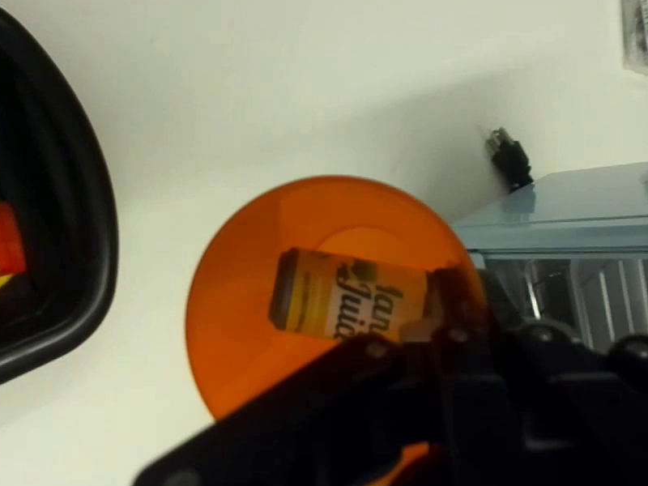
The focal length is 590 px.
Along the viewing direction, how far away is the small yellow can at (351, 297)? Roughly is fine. From the lens, the small yellow can at (351, 297) is about 17cm away.
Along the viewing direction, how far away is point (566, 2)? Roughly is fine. From the lens, point (566, 2) is about 61cm away.
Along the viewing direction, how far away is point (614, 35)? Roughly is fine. From the lens, point (614, 35) is about 70cm away.
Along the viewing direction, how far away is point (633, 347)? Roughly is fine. From the lens, point (633, 347) is about 12cm away.
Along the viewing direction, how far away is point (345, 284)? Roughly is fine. From the lens, point (345, 284) is about 17cm away.
